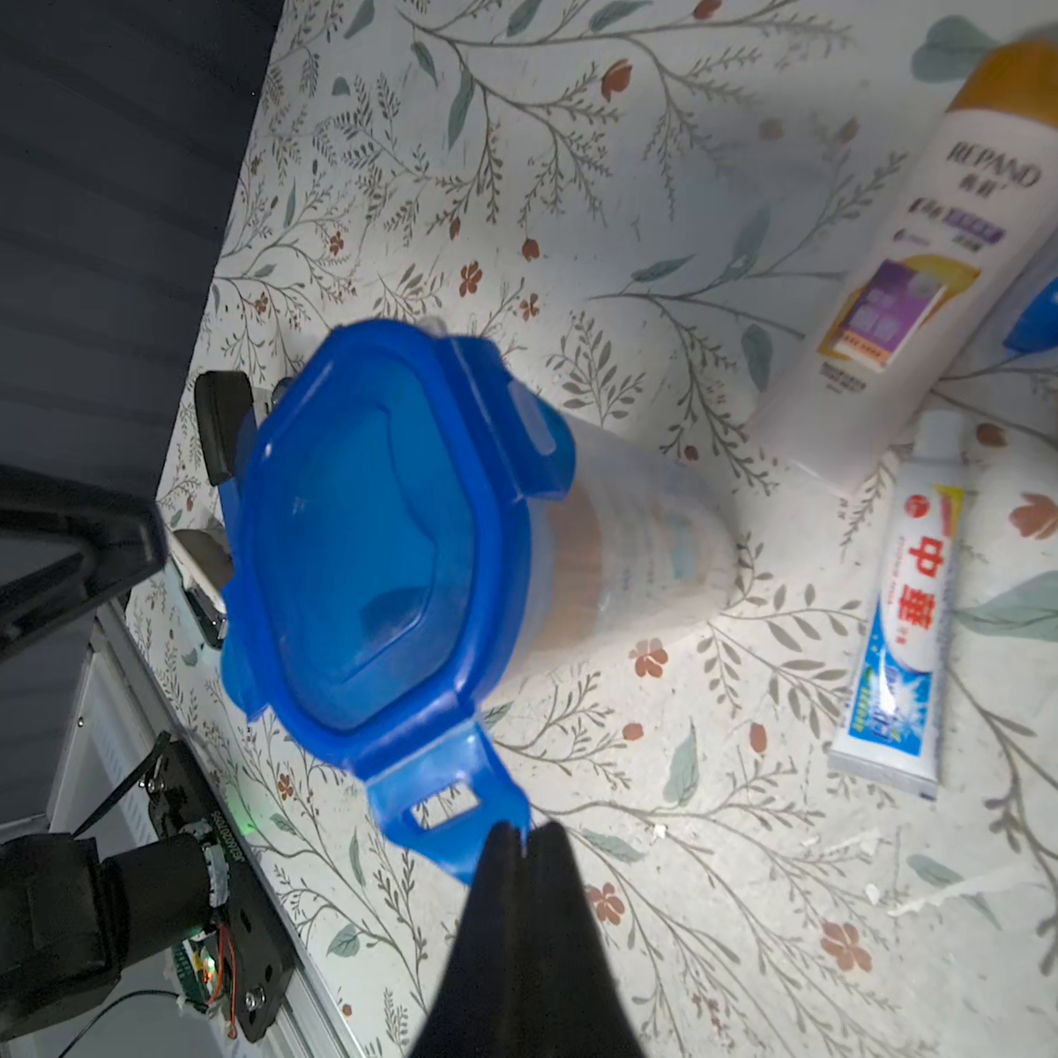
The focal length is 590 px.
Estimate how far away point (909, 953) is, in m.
0.18
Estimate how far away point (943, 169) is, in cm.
16.7
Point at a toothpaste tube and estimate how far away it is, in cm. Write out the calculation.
Position in the image: (886, 743)
Opposite edges: (882, 783), (914, 444)
Apparent size = √((914 - 882)² + (783 - 444)²) = 341 px
True size ≈ 9.7 cm
Depth = focal length × true size / apparent size = 590 × 9.7 / 341 = 16.8 cm
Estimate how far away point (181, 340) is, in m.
0.55
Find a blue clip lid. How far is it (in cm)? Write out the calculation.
Position in the image: (392, 468)
Opposite edges: (363, 779), (422, 330)
Apparent size = √((422 - 363)² + (779 - 330)²) = 453 px
True size ≈ 7.8 cm
Depth = focal length × true size / apparent size = 590 × 7.8 / 453 = 10.2 cm
